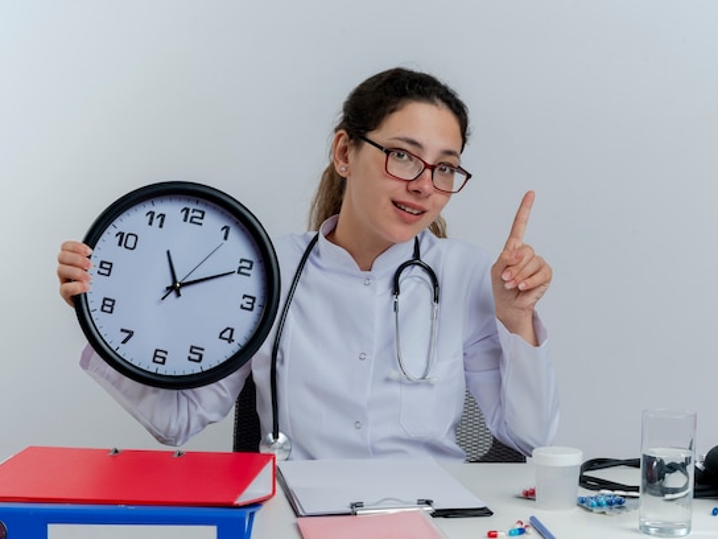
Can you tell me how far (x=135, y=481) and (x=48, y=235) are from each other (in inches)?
70.4

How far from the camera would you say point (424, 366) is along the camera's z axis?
2.04 meters

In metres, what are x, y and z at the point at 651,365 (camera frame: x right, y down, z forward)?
(0.89, 0.29, 3.12)

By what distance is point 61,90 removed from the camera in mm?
2918

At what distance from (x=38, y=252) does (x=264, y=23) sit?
92 cm

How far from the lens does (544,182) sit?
10.1 feet

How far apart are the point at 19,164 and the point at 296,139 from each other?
784 mm

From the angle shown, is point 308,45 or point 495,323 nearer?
point 495,323

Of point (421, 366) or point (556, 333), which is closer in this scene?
point (421, 366)

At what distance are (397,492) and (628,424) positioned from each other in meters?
1.81

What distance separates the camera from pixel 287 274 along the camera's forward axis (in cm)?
210

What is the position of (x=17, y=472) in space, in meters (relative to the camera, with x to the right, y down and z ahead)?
(-0.43, 0.26, 1.31)

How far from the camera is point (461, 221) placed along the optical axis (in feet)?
9.94

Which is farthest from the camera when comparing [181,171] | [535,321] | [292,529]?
[181,171]

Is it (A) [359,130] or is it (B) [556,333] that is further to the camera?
(B) [556,333]

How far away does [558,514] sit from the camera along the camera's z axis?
4.79 ft

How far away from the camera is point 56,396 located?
2920mm

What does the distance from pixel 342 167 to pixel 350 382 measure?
1.51 ft

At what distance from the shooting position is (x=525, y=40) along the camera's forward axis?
3.07 metres

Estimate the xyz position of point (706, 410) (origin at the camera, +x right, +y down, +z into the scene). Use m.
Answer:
(1.07, 0.43, 3.13)

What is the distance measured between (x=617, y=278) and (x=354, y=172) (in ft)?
4.25

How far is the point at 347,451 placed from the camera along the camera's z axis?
6.52 feet

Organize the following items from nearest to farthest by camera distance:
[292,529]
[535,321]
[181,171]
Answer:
[292,529] → [535,321] → [181,171]
